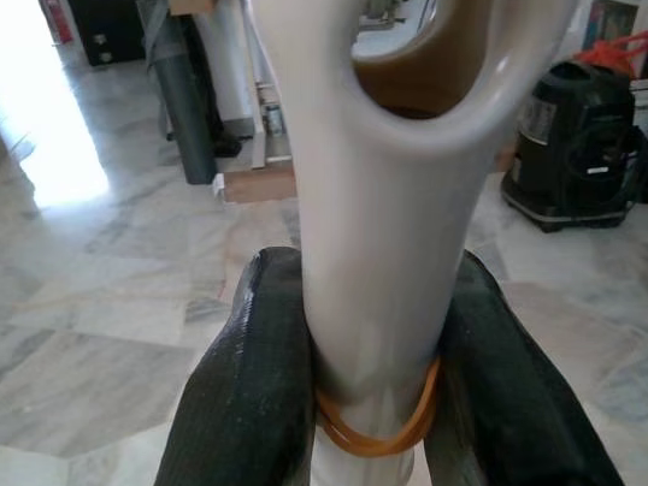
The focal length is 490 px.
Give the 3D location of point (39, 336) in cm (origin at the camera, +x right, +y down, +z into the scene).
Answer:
(-69.7, 22.9, 120.2)

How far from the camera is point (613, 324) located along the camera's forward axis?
3.506 ft

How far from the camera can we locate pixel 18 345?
1.18m

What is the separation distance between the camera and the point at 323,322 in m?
0.07

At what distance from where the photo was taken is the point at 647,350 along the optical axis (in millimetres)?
1005

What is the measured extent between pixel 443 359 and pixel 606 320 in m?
1.18

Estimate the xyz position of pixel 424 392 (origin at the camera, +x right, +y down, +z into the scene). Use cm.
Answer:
(1.5, 2.2, 7.2)

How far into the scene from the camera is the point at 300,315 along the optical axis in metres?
0.07

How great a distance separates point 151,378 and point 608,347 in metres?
0.97

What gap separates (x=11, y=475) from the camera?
3.012 feet

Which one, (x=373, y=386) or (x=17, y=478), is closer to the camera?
(x=373, y=386)

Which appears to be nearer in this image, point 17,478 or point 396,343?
point 396,343

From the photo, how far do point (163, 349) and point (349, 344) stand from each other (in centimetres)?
114.9

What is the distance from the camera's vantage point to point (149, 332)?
46.38 inches

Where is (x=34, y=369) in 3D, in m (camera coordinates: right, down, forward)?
(-0.657, 0.289, 1.115)

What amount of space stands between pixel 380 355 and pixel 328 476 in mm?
35

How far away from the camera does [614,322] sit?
107.1cm

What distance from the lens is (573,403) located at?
0.07 m

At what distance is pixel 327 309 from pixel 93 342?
125.2 cm
